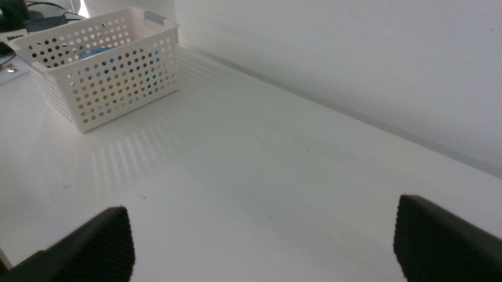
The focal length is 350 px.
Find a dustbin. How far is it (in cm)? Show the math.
Position in the image: (110, 74)
Edges: (40, 87), (176, 51)
Size in the image = sqrt((176 - 40)^2 + (87 - 51)^2) = 141 px
Real size: about 25.9 cm
Depth = focal length * real size / size in the image = 350 * 25.9 / 141 = 64.3 cm
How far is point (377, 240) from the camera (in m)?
0.47
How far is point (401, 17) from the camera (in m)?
0.60
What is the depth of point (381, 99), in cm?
69.0
